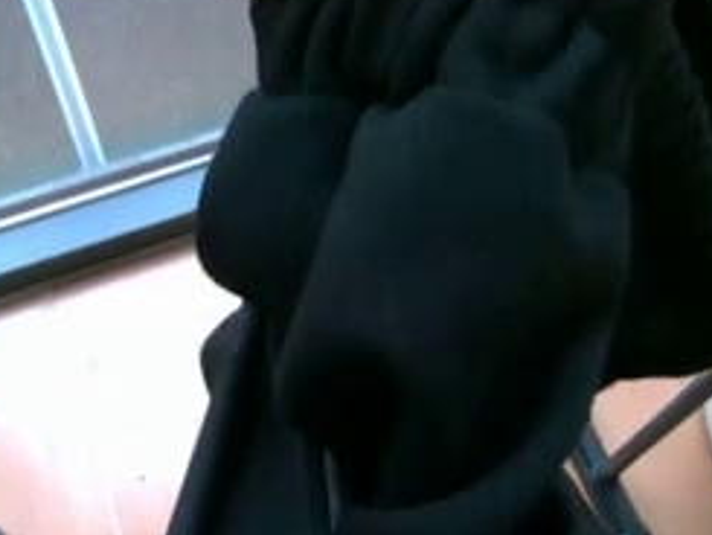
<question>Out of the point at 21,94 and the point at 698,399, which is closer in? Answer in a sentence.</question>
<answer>Out of the point at 21,94 and the point at 698,399, closest to the camera is the point at 698,399.</answer>
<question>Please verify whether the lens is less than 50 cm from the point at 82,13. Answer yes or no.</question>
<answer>no</answer>
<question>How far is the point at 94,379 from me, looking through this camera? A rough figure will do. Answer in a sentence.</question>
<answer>The point at 94,379 is at a depth of 118 cm.</answer>
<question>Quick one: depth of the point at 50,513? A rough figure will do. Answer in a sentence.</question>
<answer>The picture puts the point at 50,513 at a depth of 112 cm.</answer>
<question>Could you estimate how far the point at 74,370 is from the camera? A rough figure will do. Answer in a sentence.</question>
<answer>From the viewpoint of this photo, the point at 74,370 is 118 cm away.</answer>
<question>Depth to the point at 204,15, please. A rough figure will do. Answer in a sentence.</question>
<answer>The range from the camera to the point at 204,15 is 107 cm.</answer>
